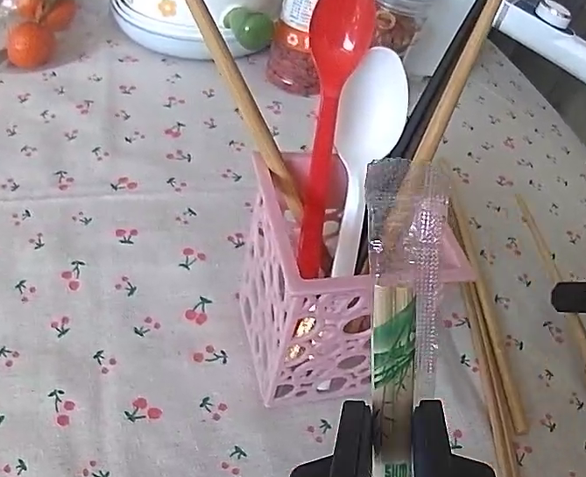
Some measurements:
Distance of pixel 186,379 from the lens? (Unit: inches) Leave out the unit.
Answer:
10.3
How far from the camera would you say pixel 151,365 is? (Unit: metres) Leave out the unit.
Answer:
0.263
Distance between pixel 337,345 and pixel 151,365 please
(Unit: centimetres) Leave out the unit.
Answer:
9.9
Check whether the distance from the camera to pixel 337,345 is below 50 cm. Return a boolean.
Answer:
True
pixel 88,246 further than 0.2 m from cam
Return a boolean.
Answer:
True
